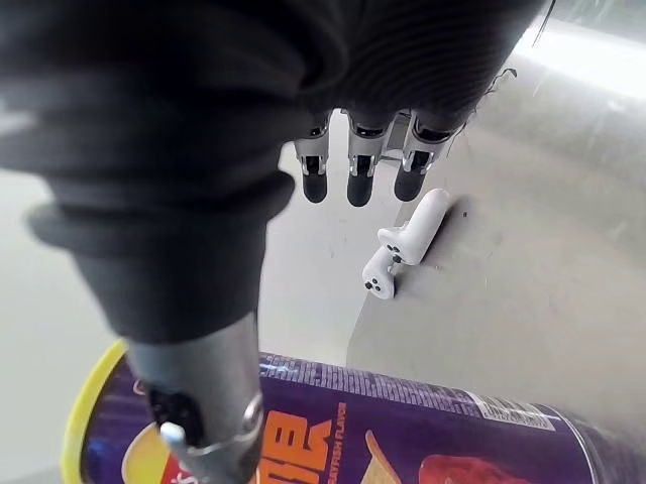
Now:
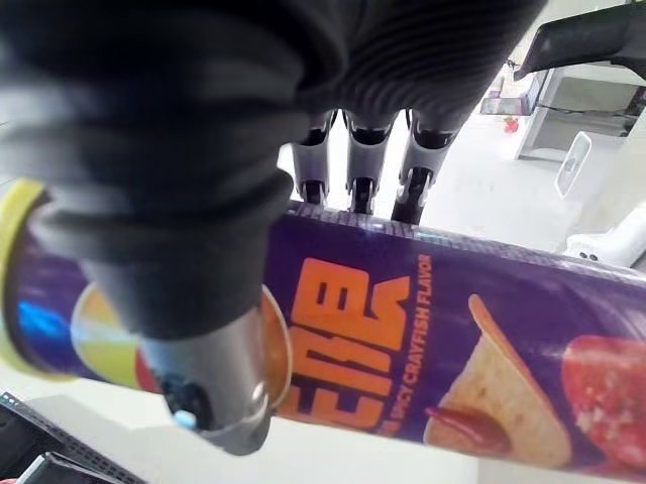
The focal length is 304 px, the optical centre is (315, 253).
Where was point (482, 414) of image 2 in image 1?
out of view
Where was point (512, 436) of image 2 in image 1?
out of view
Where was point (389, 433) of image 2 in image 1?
out of view
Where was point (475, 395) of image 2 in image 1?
out of view
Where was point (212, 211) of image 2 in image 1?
on the gripper
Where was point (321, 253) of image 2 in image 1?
moved
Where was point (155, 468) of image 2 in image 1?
out of view
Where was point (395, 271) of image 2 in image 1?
moved
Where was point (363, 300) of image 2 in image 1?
moved
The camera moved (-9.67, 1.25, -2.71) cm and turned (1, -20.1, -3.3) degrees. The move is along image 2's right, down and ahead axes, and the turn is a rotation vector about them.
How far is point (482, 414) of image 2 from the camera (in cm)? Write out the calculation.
In image 1: out of view, so can't triangulate
Depth: about 8.9 cm
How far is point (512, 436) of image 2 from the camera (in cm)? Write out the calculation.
In image 1: out of view, so can't triangulate
Depth: about 9.0 cm
